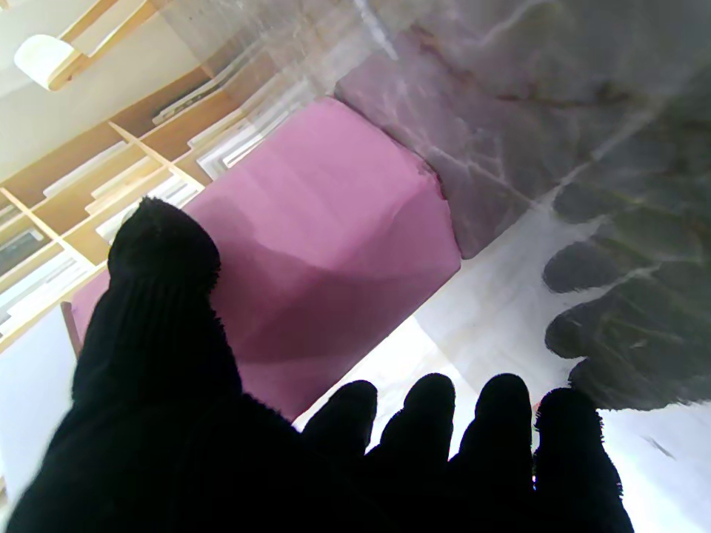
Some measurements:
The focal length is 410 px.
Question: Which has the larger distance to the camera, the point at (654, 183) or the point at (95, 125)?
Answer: the point at (95, 125)

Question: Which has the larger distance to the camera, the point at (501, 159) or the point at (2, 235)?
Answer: the point at (2, 235)

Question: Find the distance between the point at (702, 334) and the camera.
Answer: 0.06 m

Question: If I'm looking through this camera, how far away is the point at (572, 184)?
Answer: 0.07 m

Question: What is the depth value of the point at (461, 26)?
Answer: 0.06 m

